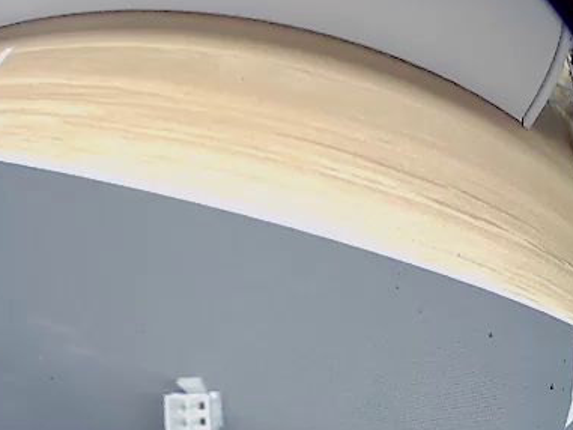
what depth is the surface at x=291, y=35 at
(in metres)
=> approximately 0.171 m
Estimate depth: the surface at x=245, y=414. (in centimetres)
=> approximately 10.4 cm
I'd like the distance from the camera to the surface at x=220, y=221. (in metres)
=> approximately 0.128 m
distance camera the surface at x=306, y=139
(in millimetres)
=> approximately 144 mm
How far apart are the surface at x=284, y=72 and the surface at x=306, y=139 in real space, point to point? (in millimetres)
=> approximately 35 mm
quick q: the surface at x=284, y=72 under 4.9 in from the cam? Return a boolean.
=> false
